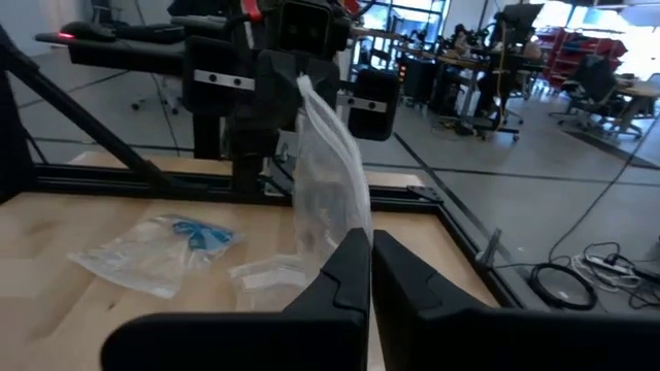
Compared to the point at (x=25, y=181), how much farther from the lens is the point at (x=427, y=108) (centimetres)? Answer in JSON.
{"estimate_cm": 411}

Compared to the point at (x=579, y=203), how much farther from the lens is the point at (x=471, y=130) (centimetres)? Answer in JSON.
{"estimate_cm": 146}

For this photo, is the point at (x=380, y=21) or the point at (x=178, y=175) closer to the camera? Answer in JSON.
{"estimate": "point at (x=178, y=175)"}

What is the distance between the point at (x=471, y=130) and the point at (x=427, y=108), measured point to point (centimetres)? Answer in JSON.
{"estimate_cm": 80}

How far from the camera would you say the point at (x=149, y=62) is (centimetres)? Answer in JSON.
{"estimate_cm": 87}

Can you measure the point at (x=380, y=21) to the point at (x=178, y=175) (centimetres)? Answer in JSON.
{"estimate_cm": 439}

